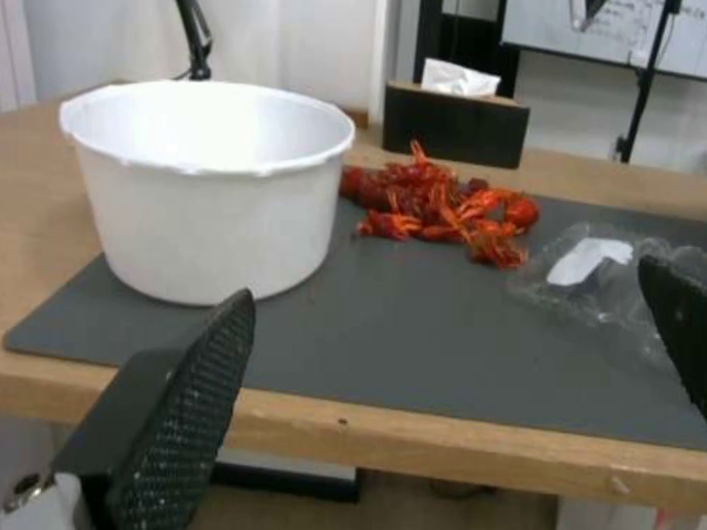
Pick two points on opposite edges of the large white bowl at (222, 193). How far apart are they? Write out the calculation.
Actual span ≈ 17.8 cm
Edges: (85, 187), (336, 199)
Span in pixels = √((336 − 85)² + (199 − 187)²) = 251 px
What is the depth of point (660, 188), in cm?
79.5
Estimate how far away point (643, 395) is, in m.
0.334
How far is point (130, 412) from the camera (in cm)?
7.4
